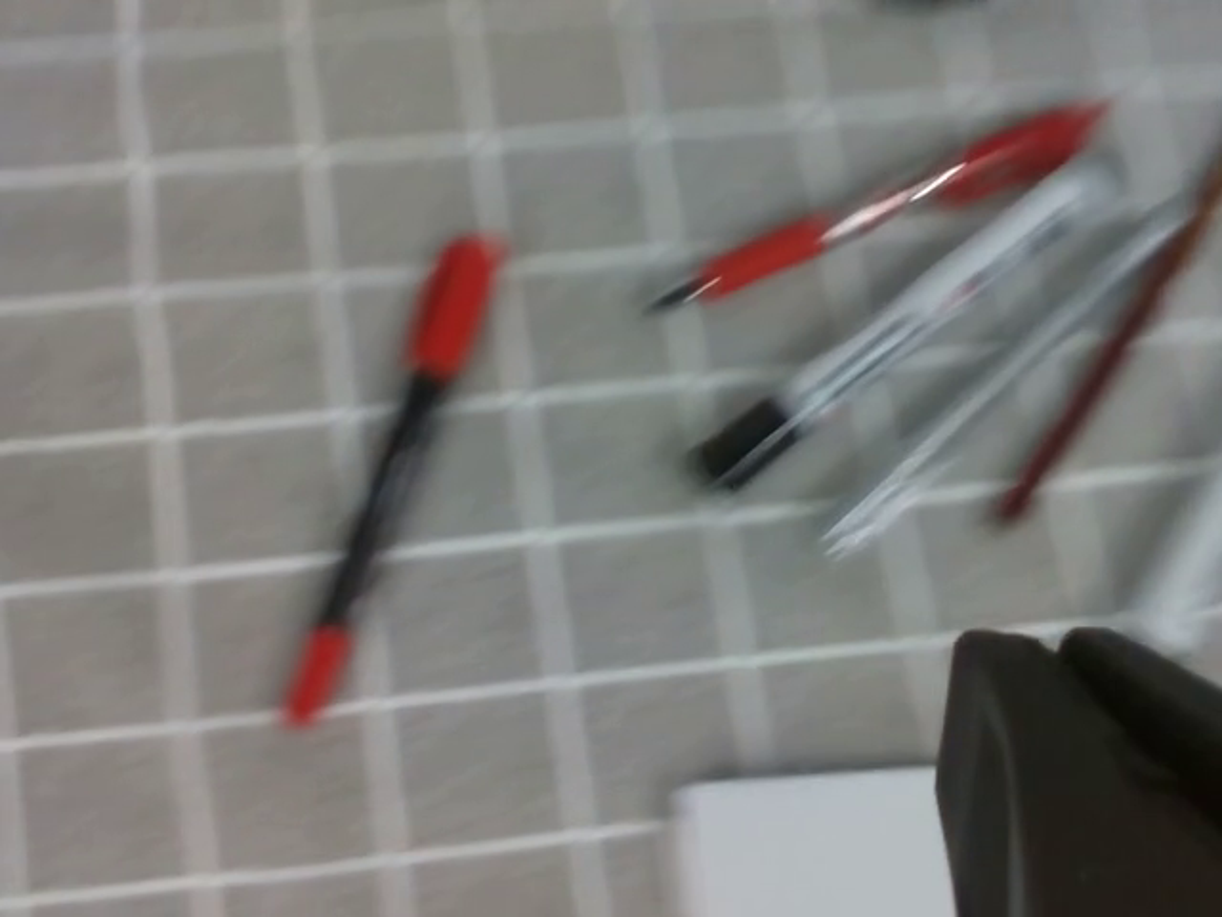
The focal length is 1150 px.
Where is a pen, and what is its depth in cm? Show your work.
Position in the image: (1033, 148)
Edge pixels: (654, 311), (1098, 120)
Apparent size = sqrt((1098 - 654)^2 + (311 - 120)^2) = 483 px
Actual size ≈ 14.3 cm
Depth = focal length * actual size / apparent size = 1150 * 14.3 / 483 = 34.0 cm
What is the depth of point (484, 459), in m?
0.32
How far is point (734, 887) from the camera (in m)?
0.29
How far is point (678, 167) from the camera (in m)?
0.34
